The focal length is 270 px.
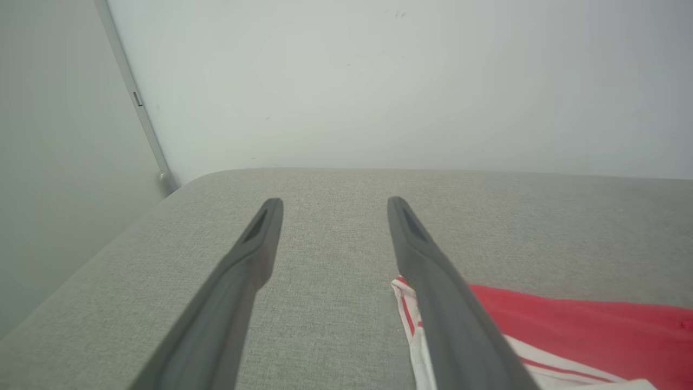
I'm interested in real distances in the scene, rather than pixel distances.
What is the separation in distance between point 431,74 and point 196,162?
68.3 centimetres

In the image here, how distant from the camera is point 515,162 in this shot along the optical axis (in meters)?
0.637

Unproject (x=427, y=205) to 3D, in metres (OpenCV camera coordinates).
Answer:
(0.111, 0.026, 0.358)

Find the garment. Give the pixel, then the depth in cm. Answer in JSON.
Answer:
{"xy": [569, 325], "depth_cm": 19.7}

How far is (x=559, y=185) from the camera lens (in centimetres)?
39.9

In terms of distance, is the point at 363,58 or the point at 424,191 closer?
the point at 424,191

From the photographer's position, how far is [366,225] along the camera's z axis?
32.6cm

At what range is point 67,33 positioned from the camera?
0.503 metres

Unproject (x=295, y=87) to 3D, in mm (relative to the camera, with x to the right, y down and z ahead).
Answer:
(-118, -233, 629)

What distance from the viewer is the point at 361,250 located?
0.942 feet

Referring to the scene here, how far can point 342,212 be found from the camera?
1.157 feet

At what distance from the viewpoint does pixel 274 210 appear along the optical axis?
95 millimetres

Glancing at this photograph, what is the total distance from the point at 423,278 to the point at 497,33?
625 mm

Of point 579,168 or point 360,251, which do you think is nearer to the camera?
point 360,251

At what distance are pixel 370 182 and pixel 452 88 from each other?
324 millimetres

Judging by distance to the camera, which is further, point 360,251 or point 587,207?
point 587,207

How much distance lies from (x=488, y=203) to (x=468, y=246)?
0.335 ft

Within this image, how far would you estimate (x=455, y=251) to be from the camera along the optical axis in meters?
0.279
